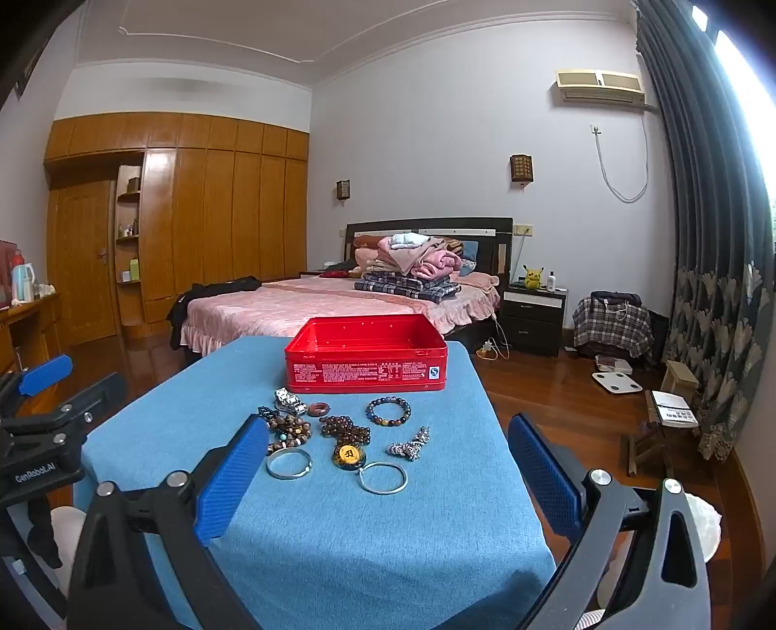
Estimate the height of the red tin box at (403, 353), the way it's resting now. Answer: 6.5 cm
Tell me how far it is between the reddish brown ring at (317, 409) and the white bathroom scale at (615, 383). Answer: 183.7 cm
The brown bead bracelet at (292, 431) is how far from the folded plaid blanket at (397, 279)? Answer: 145.9 cm
